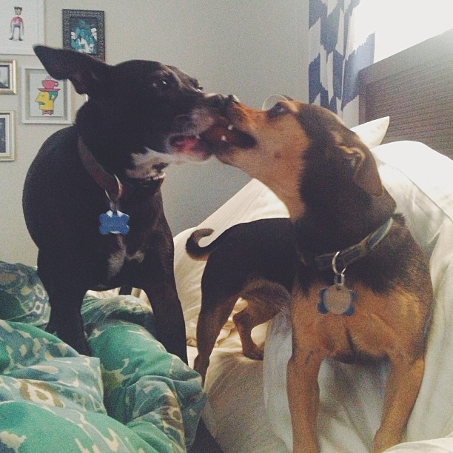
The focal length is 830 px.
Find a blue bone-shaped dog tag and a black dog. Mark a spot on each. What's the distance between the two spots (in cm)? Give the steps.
Blue bone-shaped dog tag: at (114, 223), depth ≈ 112.5 cm
Black dog: at (112, 188), depth ≈ 112.9 cm
Gap in the image plane ≈ 4.7 cm
Depth gap = 112.9 - 112.5 = 0.4 cm
Straight-line distance = √(gap in the image plane² + depth gap²) = √(4.7² + 0.4²) = 4.7 cm
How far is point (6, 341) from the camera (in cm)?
97.7
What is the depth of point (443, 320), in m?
0.950
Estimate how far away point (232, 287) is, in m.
1.203
